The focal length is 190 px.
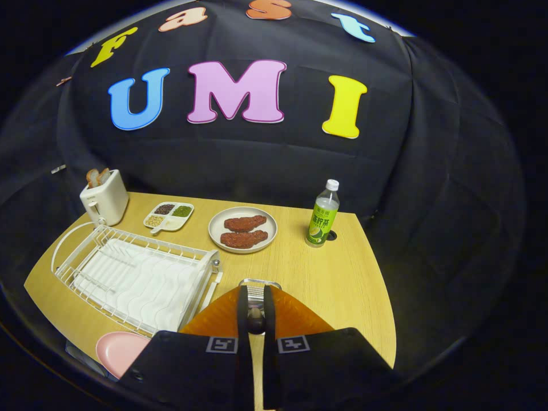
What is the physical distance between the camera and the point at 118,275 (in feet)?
0.995

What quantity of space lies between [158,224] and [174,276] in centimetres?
24.1

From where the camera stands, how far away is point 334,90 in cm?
53.4

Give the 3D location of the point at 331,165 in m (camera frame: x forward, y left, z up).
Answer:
(0.717, -0.236, 0.187)

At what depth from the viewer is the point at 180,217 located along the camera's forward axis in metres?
0.540

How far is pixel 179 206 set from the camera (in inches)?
23.58

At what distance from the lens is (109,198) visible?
42.6cm

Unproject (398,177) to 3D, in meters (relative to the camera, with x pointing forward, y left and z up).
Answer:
(0.732, -0.590, 0.154)

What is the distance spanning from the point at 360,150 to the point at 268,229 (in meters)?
0.527

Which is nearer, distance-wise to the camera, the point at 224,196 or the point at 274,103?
the point at 274,103

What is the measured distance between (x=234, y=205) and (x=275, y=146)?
290 millimetres

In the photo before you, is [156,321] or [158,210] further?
[158,210]

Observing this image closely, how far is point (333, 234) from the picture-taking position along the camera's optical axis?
1.813 ft

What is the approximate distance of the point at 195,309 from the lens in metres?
0.277

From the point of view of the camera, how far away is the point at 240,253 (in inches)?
17.91

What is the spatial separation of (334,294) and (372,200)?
25.49 inches

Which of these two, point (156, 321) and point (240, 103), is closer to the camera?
point (156, 321)

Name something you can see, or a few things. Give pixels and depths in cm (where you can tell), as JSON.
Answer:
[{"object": "white dish rack", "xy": [138, 277], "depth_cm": 31.7}, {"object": "green-labelled bottle", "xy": [323, 216], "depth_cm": 44.6}, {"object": "pink plate", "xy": [119, 349]}, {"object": "white toaster", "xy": [104, 198], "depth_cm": 40.5}, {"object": "spoon", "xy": [256, 319]}, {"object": "wooden table", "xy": [338, 285], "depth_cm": 38.3}]
